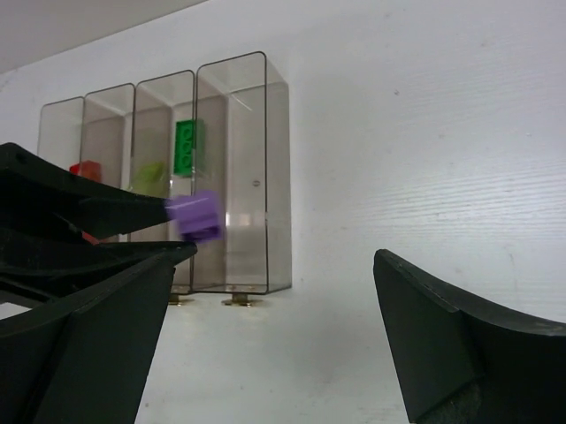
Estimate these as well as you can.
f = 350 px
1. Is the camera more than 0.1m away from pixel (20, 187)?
Yes.
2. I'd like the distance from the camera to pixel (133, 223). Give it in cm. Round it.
27cm.
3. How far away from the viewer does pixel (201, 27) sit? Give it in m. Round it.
0.43m.
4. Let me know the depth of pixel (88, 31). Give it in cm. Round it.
48cm.
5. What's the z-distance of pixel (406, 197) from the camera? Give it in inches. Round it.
13in.
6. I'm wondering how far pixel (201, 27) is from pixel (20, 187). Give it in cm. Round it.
32cm.
